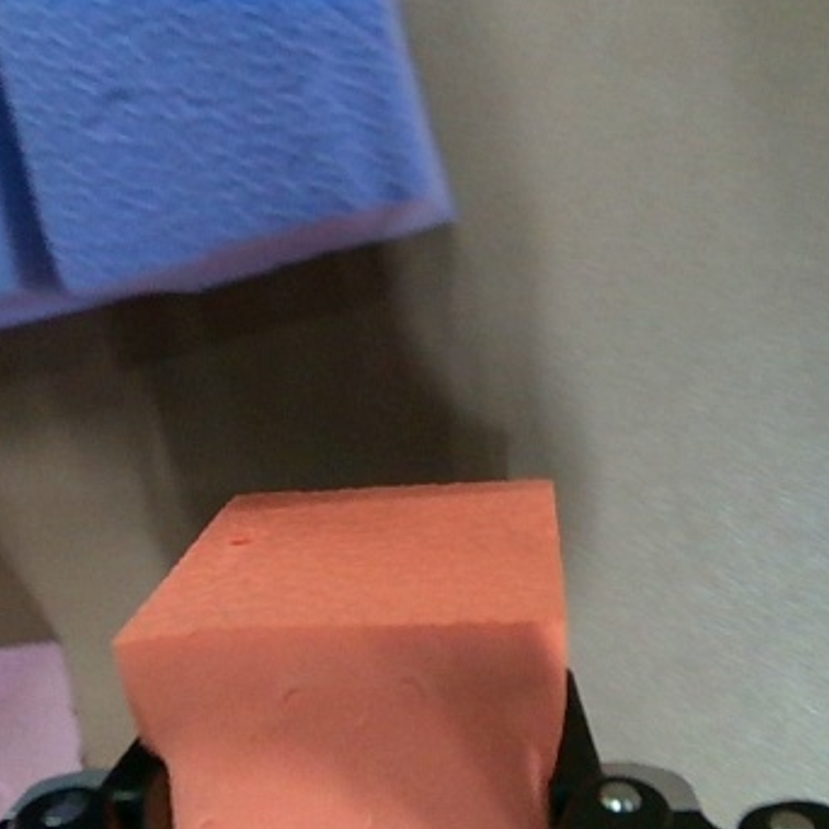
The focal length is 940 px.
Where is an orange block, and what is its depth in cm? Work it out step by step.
Location: (342, 670)
Edge pixels: (139, 727), (563, 712)
Apparent size = sqrt((563 - 139)^2 + (727 - 712)^2) = 424 px
True size ≈ 5.4 cm
Depth = focal length * true size / apparent size = 940 * 5.4 / 424 = 12.0 cm
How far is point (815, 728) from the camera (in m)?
0.197
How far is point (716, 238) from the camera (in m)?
0.191
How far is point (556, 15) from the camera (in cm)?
19.1
